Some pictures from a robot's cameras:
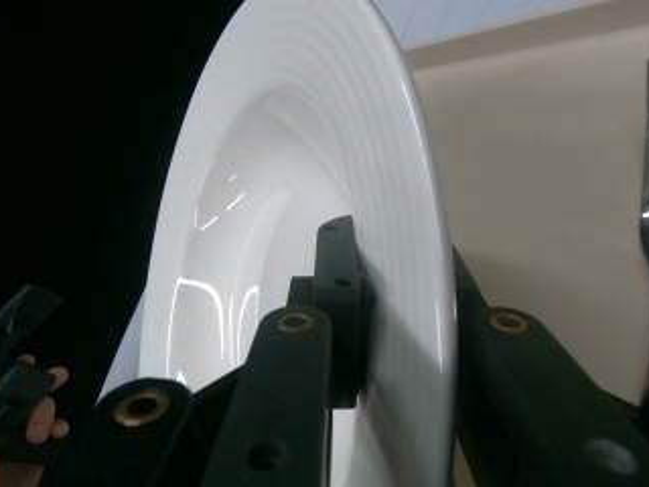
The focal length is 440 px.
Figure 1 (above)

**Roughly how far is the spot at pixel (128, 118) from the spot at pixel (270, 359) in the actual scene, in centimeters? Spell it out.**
one hundred two centimetres

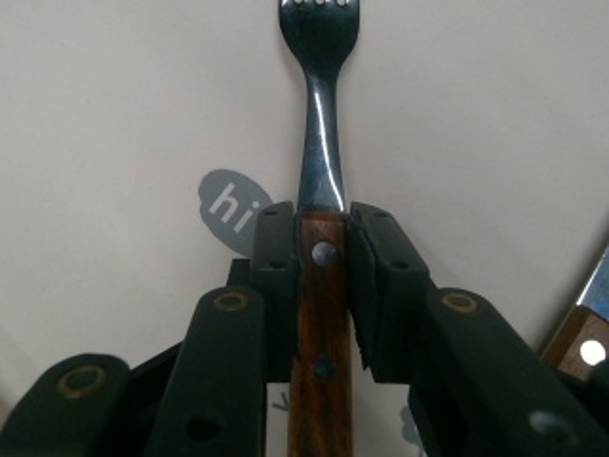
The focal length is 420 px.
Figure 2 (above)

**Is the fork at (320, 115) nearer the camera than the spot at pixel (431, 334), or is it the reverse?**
the spot at pixel (431, 334)

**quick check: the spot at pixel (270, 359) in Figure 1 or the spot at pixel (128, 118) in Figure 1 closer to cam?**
the spot at pixel (270, 359) in Figure 1

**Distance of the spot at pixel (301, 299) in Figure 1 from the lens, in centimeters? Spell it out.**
nine centimetres

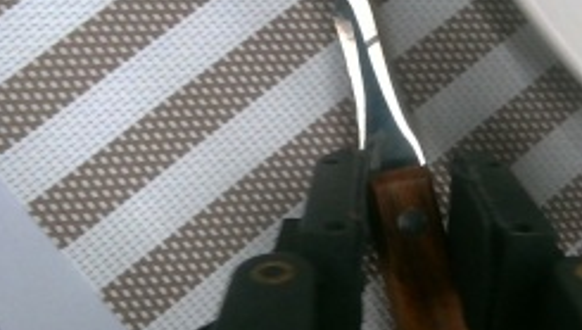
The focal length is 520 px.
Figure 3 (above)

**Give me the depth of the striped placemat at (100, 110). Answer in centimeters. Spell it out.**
eleven centimetres

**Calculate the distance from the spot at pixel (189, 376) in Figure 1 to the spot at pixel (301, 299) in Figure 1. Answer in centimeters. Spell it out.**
fourteen centimetres

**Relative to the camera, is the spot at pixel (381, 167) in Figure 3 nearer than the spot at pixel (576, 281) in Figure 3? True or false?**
false

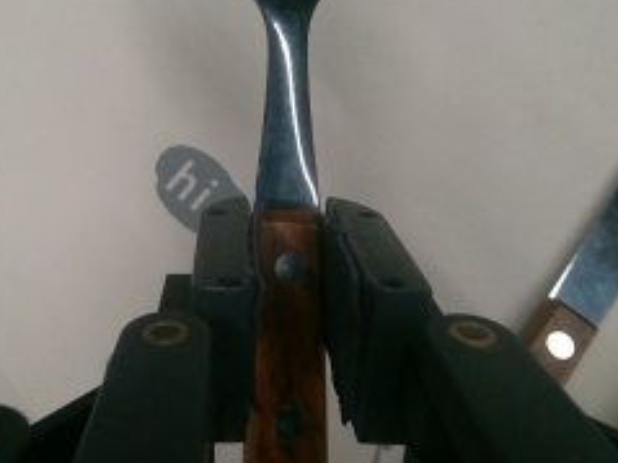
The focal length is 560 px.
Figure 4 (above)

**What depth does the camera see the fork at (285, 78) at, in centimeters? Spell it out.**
ten centimetres

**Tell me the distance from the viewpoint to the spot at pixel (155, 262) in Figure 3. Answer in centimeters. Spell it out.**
eleven centimetres

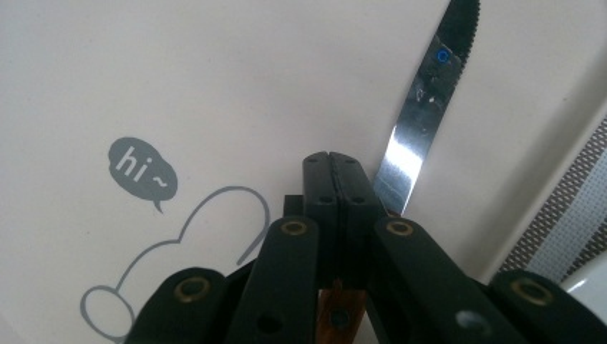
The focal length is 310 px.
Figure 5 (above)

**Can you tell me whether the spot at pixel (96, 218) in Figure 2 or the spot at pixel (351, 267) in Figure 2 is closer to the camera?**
the spot at pixel (351, 267) in Figure 2

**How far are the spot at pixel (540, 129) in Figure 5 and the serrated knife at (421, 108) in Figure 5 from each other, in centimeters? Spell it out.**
four centimetres

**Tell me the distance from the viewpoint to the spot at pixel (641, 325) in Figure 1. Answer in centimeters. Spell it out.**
twelve centimetres

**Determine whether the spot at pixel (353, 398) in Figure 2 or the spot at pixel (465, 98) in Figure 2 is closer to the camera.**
the spot at pixel (353, 398) in Figure 2

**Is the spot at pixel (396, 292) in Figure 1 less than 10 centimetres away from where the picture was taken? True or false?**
true

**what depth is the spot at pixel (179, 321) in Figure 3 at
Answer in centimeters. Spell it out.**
eleven centimetres

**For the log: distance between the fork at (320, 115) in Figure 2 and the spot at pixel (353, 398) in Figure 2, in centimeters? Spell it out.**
seven centimetres

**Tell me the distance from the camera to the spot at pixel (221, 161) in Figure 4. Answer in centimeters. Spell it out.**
fifteen centimetres

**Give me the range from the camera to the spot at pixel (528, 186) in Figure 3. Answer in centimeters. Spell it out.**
eleven centimetres

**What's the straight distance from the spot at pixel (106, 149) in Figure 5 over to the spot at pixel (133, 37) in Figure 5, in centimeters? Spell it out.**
five centimetres

